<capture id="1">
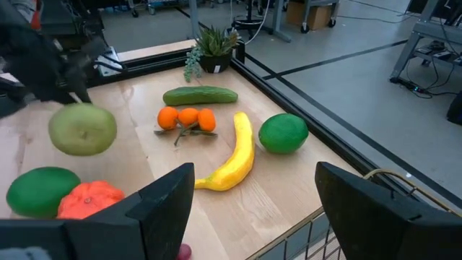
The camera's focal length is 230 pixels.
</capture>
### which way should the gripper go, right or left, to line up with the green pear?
Left

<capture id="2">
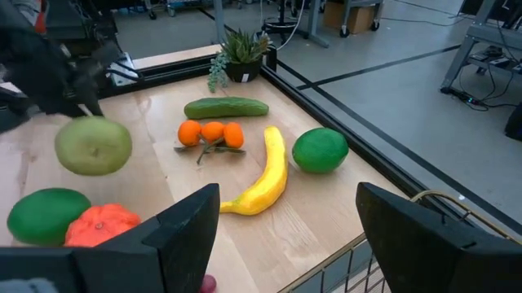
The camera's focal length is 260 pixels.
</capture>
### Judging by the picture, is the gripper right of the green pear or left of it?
Right

